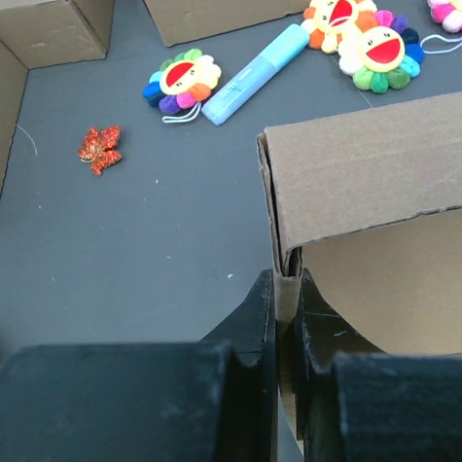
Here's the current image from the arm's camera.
### What gripper opening do I need for the blue marker at (285, 48) (m)? Just the number.
0.021

### The blue marker at (285, 48) — real length (m)? Just the number.
0.117

### Please give distance of the blue marker at (285, 48) from the cardboard at (184, 18). I need it in m. Just the number.
0.101

